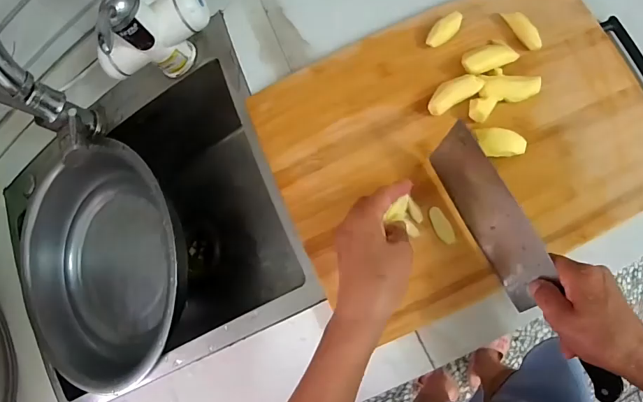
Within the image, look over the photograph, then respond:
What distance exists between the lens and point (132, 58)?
473 millimetres

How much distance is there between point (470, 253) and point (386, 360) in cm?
13.9

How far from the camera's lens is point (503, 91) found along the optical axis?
38.7cm

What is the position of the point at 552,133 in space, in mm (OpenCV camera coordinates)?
(224, -70, 377)

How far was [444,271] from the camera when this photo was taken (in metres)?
0.389

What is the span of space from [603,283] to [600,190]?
0.142 metres

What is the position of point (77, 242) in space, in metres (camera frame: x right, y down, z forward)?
(-0.418, 0.060, 0.644)

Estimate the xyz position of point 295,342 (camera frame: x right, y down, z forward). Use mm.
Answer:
(-31, 149, 443)

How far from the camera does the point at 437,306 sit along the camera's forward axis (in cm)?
38.6

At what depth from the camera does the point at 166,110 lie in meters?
0.766

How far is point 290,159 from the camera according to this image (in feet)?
1.448

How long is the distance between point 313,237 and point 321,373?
0.154m

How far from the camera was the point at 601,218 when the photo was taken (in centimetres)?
35.8

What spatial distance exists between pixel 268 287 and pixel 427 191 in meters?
0.356

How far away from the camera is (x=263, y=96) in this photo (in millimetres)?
470

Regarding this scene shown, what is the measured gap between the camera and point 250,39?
20.40 inches

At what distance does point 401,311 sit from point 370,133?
0.584ft
